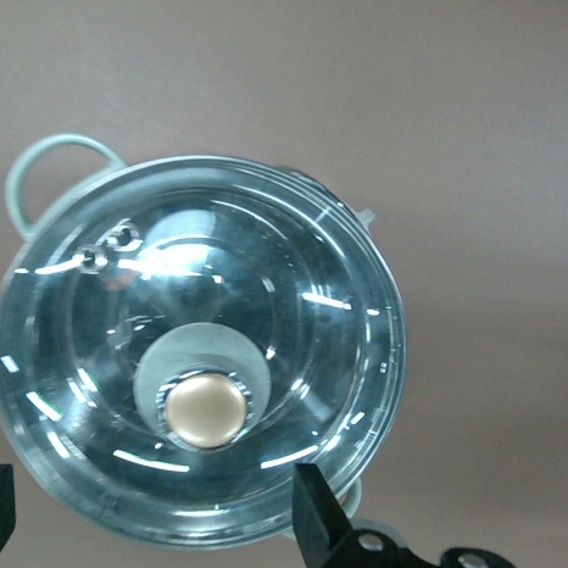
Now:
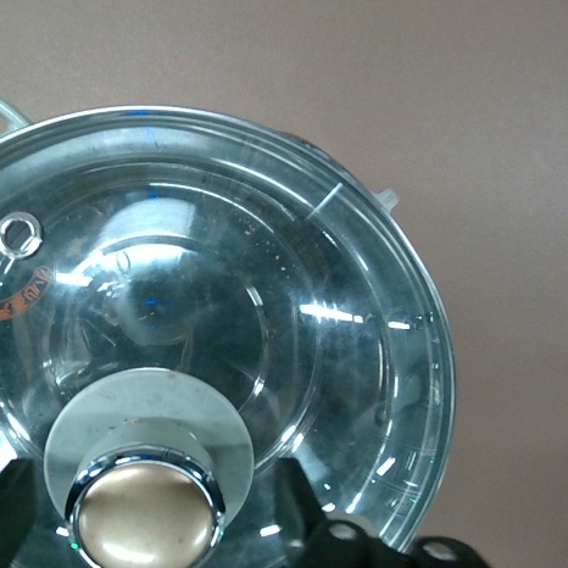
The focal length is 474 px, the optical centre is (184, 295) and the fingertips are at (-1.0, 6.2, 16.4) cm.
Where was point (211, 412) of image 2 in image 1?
[244, 352]
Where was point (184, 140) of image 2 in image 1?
[228, 177]
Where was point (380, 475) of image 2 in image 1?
[353, 424]
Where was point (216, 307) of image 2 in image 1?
[244, 289]
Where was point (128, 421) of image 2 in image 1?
[191, 355]
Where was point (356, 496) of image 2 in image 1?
[333, 437]
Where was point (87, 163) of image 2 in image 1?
[164, 189]
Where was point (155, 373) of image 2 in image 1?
[209, 326]
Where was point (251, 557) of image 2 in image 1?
[258, 473]
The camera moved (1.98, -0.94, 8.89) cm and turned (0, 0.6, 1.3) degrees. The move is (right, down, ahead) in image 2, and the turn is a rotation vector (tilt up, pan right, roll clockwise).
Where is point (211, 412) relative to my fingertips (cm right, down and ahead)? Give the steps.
Match in image 1: (244, 352)
Lens distortion: small
Corrected for the turn = (244, 352) rotated by (0, -0.6, -1.3) degrees = (240, 351)
Disparity in y = 351 − 412 = -61 px
Pixels from centre = 351 − 295 = 56 px
Depth = (focal length × move down − pixels from centre × move ahead) ÷ disparity = (474 × (-0.94) − 56 × 8.89) ÷ (-61) = (-445.56 − 497.84) ÷ (-61) = -943.4 ÷ (-61) = 15.5 cm
Right of the camera = (x − centre x) × depth ÷ focal length = (211 − 184) × 15.5 ÷ 474 = 0.9 cm
Down from the camera = (y − centre y) × depth ÷ focal length = (412 − 295) × 15.5 ÷ 474 = 3.8 cm
From the fingertips = (right, down, depth) − fingertips = (0.9, 3.8, 15.5) − (-1.0, 6.2, 16.4) = (1.9, -2.4, -0.9) cm
Between the fingers? no
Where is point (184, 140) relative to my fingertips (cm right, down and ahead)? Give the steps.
Match in image 1: (228, 177)
Lens distortion: small
Corrected for the turn = (228, 177) rotated by (0, -0.6, -1.3) degrees = (220, 176)
Disparity in x = 220 − 184 = 36 px
Pixels from centre = 220 − 184 = 36 px
Depth = (focal length × move right − pixels from centre × move ahead) ÷ disparity = (474 × 1.98 − 36 × 8.89) ÷ 36 = (938.52 − 320.04) ÷ 36 = 618.48 ÷ 36 = 17.2 cm
Right of the camera = (x − centre x) × depth ÷ focal length = (184 − 184) × 17.2 ÷ 474 = 0.0 cm
Down from the camera = (y − centre y) × depth ÷ focal length = (140 − 295) × 17.2 ÷ 474 = -5.6 cm
From the fingertips = (right, down, depth) − fingertips = (0.0, -5.6, 17.2) − (-1.0, 6.2, 16.4) = (1.0, -11.8, 0.8) cm
Between the fingers? no
